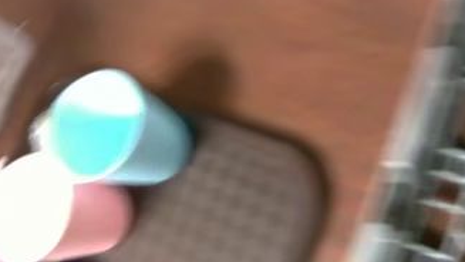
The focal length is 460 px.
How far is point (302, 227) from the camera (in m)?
0.339
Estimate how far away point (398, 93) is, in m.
0.338
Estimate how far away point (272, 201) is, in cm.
35.0
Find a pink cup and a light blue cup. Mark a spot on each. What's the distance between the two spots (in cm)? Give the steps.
Pink cup: at (51, 219), depth ≈ 31.5 cm
Light blue cup: at (137, 140), depth ≈ 30.7 cm
Difference in the image plane ≈ 8.2 cm
Depth difference = 31.5 - 30.7 = 0.8 cm
Distance = √(difference in the image plane² + depth difference²) = √(8.2² + 0.8²) = 8.2 cm
